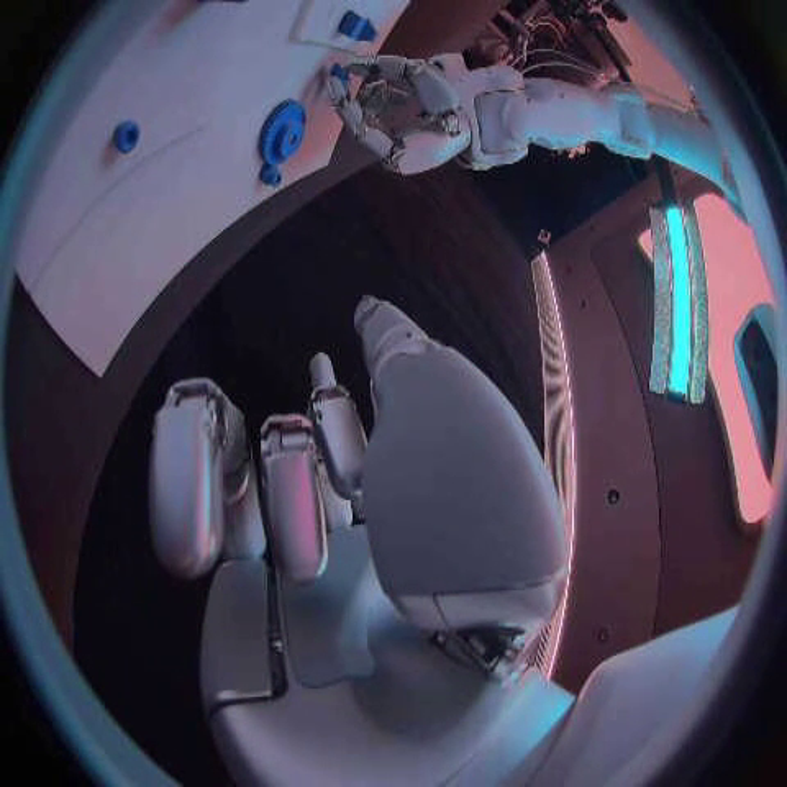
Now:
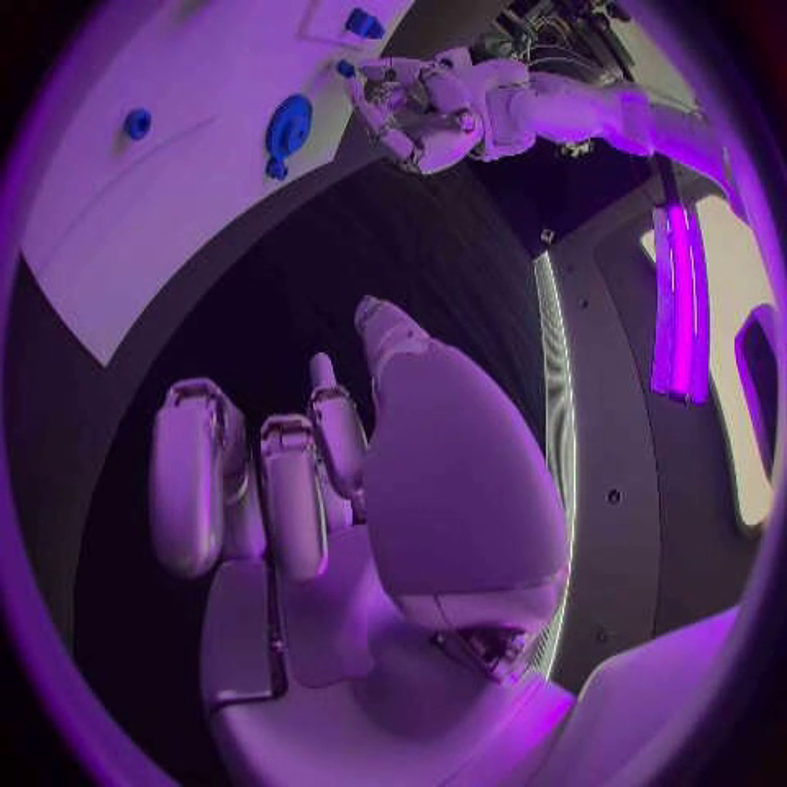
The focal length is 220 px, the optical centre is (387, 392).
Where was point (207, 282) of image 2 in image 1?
[204, 287]
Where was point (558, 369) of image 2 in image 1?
[556, 371]
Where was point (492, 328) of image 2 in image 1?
[489, 330]
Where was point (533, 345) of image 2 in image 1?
[531, 346]
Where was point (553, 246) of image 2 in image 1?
[550, 247]
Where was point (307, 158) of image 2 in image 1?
[302, 163]
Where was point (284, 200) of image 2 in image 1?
[280, 205]
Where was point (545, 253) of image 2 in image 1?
[542, 254]
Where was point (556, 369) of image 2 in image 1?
[554, 371]
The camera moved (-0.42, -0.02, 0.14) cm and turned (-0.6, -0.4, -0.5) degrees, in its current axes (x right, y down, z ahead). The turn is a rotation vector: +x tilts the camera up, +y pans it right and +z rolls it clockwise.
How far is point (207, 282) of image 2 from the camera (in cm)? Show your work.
In image 1: (204, 287)
Lens distortion: too large to triangulate
Depth by eye ≈ 21.0 cm
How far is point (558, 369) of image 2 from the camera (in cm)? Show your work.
In image 1: (556, 371)
Lens distortion: too large to triangulate
Depth by eye ≈ 166.2 cm
